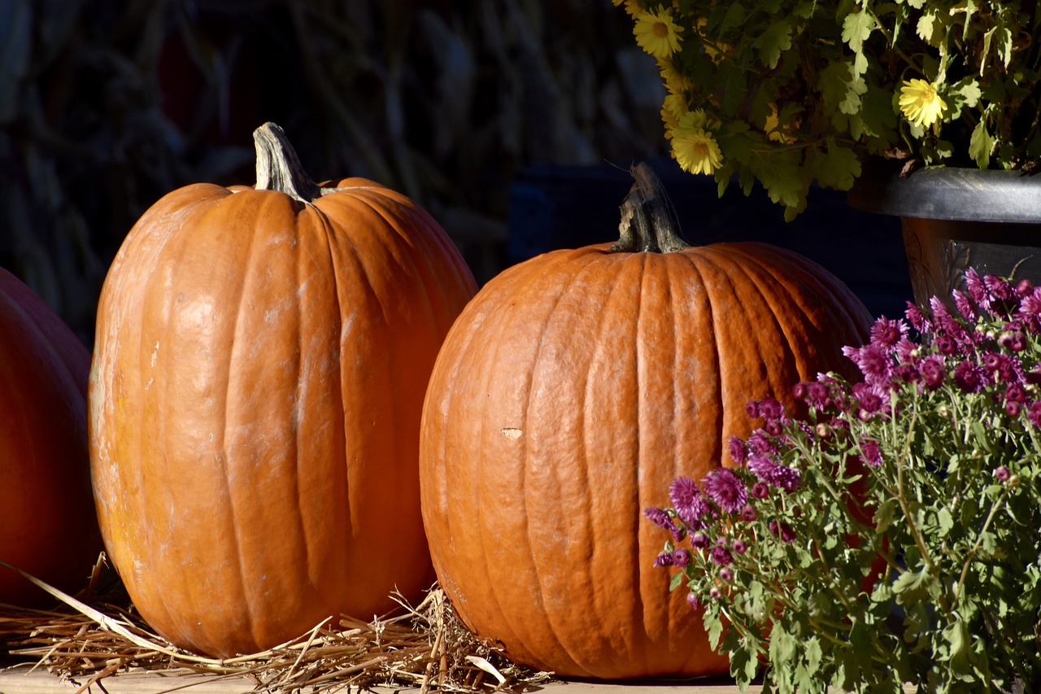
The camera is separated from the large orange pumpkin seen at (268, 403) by 120 cm.
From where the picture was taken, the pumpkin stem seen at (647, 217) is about 122 cm away.
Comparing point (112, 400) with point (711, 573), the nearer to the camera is point (711, 573).
